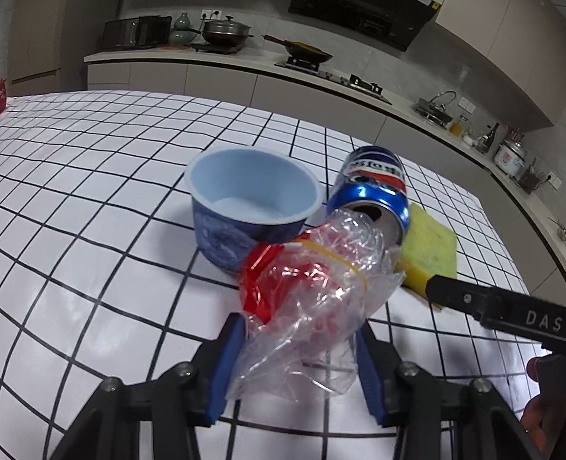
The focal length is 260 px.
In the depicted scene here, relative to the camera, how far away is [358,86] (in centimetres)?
141.5

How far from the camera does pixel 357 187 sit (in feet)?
0.553

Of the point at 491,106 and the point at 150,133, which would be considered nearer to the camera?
the point at 150,133

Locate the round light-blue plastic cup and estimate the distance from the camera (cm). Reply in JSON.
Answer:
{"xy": [254, 209], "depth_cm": 18.7}

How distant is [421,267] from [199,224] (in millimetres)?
164

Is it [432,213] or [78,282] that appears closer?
[78,282]

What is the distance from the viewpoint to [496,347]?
16.4 cm

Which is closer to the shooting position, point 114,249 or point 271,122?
point 114,249

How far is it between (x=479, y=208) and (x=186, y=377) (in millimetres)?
549

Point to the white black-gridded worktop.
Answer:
(68, 226)

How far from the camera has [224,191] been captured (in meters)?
0.175

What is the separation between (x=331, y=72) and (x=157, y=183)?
1.838m

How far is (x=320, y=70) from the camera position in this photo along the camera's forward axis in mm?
1561

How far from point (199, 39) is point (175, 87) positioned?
1.785ft

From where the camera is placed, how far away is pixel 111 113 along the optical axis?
12.08 inches

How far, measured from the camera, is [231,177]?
175 mm

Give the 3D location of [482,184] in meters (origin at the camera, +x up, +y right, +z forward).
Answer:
(0.352, 1.387, 1.420)

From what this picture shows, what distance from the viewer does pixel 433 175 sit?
0.425m

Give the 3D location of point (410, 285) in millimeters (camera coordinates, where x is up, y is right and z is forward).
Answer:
(-44, 103, 190)
